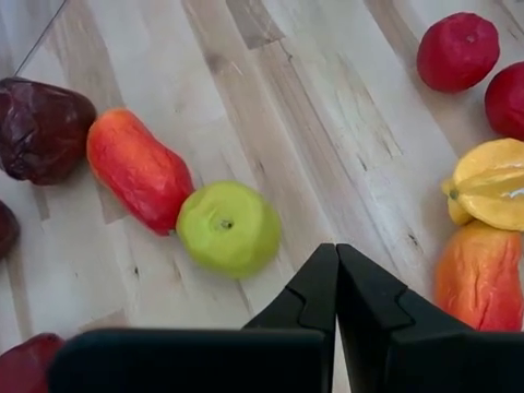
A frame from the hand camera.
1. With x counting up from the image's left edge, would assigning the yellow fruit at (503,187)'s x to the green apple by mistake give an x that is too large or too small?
too large
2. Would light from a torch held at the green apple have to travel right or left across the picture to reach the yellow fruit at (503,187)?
right
